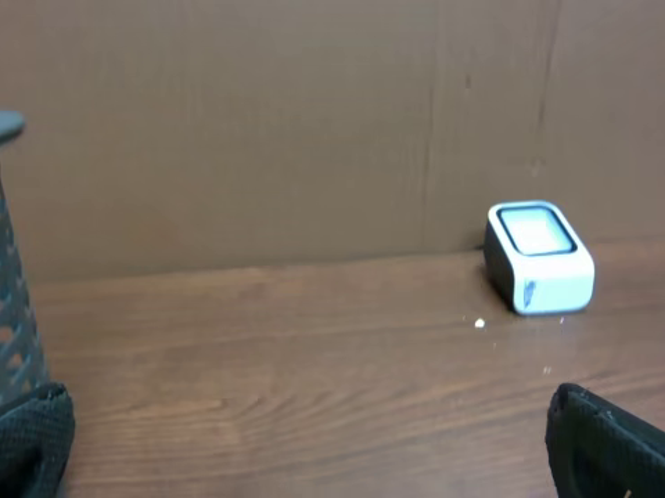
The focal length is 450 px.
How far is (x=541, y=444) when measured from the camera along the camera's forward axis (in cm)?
9.2

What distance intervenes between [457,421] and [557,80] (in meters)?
0.44

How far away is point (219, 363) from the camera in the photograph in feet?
1.53

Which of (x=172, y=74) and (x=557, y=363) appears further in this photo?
(x=172, y=74)

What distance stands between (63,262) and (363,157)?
459 millimetres

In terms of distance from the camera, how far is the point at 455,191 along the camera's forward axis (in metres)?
0.63

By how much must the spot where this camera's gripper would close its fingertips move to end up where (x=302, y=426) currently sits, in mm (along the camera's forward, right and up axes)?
(295, -19, -121)

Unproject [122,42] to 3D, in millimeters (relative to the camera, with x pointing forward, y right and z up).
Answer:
(519, -251, 247)

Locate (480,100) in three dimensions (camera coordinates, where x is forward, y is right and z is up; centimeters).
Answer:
(57.8, 18.5, 18.8)

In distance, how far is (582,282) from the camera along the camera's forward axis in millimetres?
510

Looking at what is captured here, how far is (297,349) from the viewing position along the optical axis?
483 mm

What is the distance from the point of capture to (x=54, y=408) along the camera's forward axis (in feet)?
0.28

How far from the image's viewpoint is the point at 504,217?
556 mm

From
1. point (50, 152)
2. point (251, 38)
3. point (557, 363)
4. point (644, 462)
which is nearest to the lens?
point (644, 462)

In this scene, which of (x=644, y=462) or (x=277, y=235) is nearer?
(x=644, y=462)

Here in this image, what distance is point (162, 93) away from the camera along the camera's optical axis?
54.7 centimetres

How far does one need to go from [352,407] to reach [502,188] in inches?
15.06

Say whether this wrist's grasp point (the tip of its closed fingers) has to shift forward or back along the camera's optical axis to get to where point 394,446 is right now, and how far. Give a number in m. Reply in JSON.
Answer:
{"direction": "forward", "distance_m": 0.276}

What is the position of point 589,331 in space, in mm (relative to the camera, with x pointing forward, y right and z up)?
(496, 274, -88)

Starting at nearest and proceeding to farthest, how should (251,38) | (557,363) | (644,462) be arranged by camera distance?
(644,462), (557,363), (251,38)

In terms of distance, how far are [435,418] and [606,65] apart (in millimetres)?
481

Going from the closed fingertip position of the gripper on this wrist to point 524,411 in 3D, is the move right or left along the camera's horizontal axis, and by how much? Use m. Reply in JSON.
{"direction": "right", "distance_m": 0.173}

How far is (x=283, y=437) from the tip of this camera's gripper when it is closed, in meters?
0.31

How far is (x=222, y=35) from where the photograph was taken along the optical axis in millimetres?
525

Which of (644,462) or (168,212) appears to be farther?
(168,212)

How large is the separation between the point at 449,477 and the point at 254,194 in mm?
414

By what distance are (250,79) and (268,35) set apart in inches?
2.17
